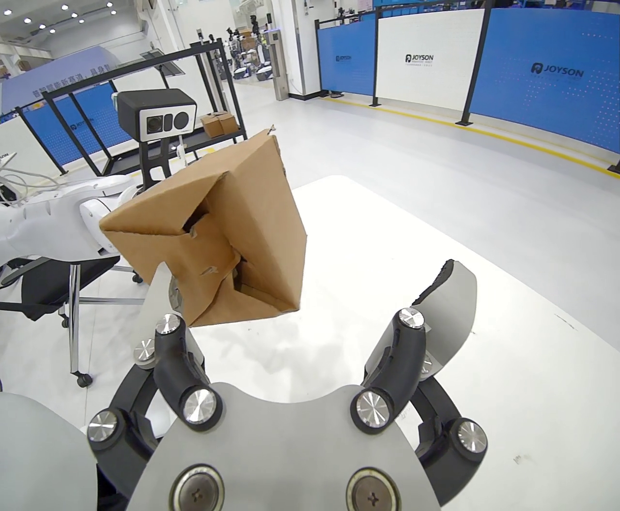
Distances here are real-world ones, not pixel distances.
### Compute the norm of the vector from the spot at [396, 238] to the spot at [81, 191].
approximately 0.527 m

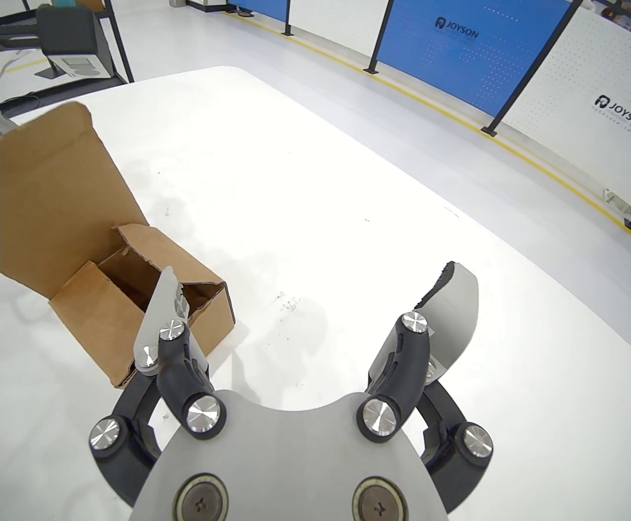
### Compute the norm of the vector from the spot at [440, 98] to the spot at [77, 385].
approximately 3.050 m

